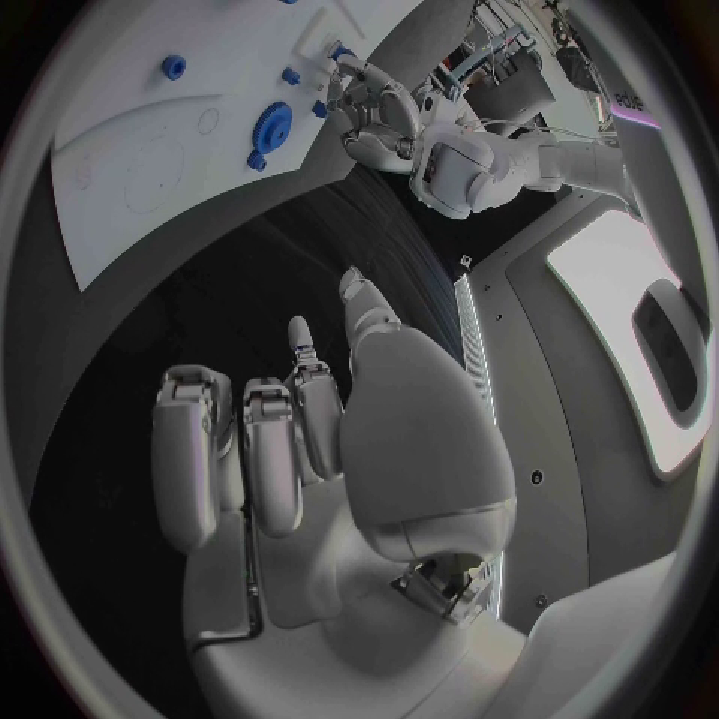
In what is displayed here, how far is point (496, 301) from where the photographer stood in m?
2.042

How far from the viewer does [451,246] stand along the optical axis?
2.718 meters

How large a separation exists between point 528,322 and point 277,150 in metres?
2.213

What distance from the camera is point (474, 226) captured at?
2449 millimetres

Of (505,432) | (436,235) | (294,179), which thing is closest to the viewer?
(294,179)

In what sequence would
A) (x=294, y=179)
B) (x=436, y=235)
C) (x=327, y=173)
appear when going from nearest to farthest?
1. (x=294, y=179)
2. (x=327, y=173)
3. (x=436, y=235)

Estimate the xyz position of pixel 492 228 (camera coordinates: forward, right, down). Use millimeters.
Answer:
(2363, 2072, -1573)

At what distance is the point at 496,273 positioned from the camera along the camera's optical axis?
228.4 cm

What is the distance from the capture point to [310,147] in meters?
0.318

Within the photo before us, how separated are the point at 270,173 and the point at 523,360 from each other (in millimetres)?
2005

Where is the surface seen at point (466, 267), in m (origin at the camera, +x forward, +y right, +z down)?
(2.811, 1.807, -1.182)

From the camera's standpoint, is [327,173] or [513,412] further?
[513,412]

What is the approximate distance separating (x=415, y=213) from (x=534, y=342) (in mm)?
2133

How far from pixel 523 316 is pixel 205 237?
236.7 cm

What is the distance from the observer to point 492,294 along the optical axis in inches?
85.88

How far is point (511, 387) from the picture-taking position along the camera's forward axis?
140.0 cm

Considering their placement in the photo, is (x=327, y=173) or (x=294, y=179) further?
(x=327, y=173)

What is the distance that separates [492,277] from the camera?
232.0 centimetres

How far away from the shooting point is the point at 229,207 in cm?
24.5

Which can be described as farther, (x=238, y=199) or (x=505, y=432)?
(x=505, y=432)

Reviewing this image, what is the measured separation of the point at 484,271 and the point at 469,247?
0.384m

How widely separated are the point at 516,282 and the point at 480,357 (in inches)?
36.40

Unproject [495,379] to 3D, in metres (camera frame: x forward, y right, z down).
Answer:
(1.585, 1.298, 0.148)
